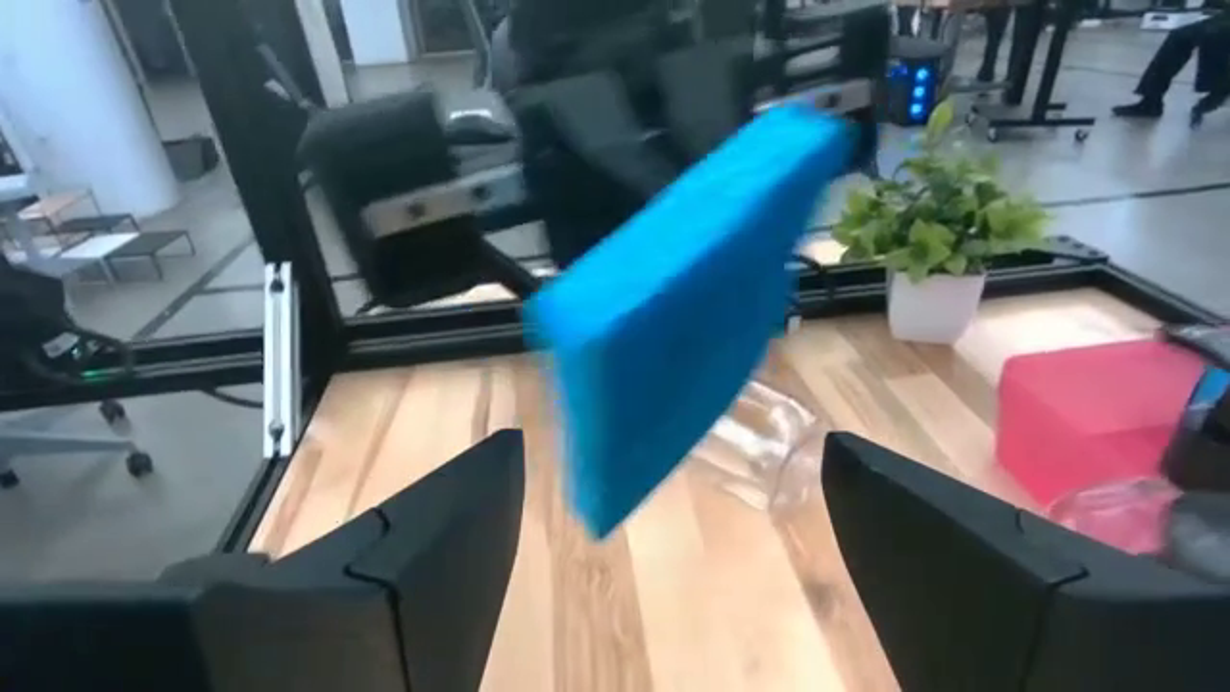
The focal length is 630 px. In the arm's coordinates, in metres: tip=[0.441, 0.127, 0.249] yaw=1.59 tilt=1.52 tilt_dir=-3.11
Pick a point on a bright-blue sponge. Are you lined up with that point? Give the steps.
Bright-blue sponge: at (656, 320)
Where the gripper would land if lowered vertically: (674, 455)
Offset right in the image ≈ 0.000 m
Offset up in the image ≈ 0.004 m
Image right, in the arm's axes = (cos(yaw), sin(yaw)) = (cos(1.59), sin(1.59)) = (-0.019, 1.000)
Image up, in the arm's axes = (-sin(yaw), cos(yaw)) = (-1.000, -0.019)
Move = offset right × image right + offset up × image up = 0.000 × (-0.019, 1.000) + 0.004 × (-1.000, -0.019) = (-0.004, 0.000) m
Target = tip + move = (0.441, 0.127) + (-0.004, 0.000) = (0.437, 0.127) m
Distance to move = √((-0.004)² + 0.000²) = 0.004 m
Lined up (within 0.02 m)? 0.004 < 0.02, so yes
